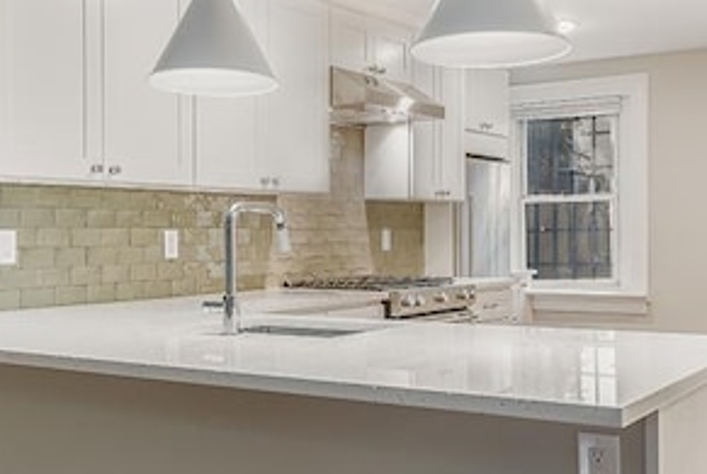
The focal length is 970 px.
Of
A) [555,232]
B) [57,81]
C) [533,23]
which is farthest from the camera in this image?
[555,232]

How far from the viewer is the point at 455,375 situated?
1.74 metres

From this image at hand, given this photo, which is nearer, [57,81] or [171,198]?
[57,81]

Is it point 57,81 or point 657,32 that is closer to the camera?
point 57,81

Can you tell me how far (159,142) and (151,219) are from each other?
1.55 ft

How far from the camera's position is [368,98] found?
4.20m

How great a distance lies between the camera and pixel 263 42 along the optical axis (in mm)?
4013

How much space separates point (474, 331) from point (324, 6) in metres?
2.27

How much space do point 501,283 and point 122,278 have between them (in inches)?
80.0

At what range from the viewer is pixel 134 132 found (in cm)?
343

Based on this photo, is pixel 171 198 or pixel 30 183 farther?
pixel 171 198

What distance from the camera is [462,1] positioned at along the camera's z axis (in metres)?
2.08

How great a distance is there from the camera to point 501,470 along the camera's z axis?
1853 millimetres

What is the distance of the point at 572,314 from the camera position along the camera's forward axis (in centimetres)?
631

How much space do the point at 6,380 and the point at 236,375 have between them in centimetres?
117

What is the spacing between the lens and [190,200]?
406 cm

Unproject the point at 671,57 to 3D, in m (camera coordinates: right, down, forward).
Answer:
(1.95, -1.10, 5.92)

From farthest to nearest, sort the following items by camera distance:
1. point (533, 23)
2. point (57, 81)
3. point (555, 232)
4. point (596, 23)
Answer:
point (555, 232)
point (596, 23)
point (57, 81)
point (533, 23)

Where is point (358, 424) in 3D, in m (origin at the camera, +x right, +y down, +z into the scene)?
(0.01, 0.39, 2.04)

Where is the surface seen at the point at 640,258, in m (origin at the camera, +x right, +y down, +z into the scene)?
(1.79, 0.14, 6.05)

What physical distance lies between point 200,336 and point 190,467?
1.08 feet

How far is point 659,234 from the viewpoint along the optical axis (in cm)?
599

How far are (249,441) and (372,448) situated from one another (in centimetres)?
34
